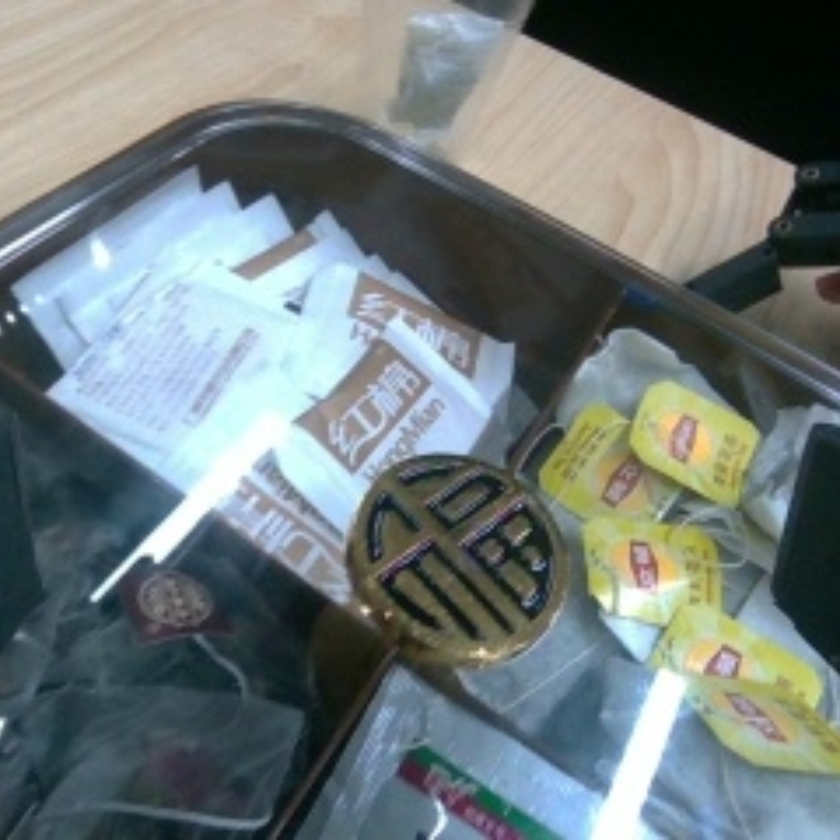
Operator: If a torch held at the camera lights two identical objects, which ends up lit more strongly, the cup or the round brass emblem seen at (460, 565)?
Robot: the round brass emblem
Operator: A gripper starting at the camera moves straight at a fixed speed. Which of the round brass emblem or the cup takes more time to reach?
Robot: the cup
